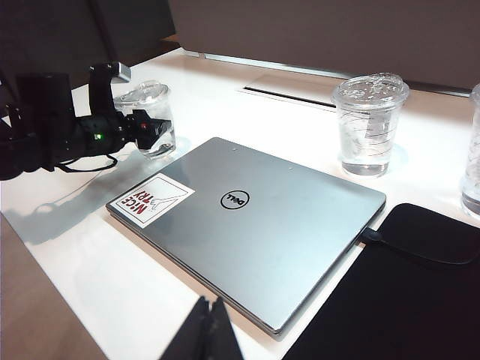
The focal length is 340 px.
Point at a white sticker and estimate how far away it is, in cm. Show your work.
Pixel: (150, 202)
Edges: (125, 216), (176, 181)
Size in the image = sqrt((176 - 125)**2 + (216 - 181)**2) = 62 px
True size ~ 8.9 cm
Distance from the camera = focal length * true size / size in the image = 340 * 8.9 / 62 = 48.8 cm
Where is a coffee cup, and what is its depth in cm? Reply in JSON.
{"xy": [159, 106], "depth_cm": 54.2}
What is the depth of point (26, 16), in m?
1.879
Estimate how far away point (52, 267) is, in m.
0.438
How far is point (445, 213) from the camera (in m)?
0.418
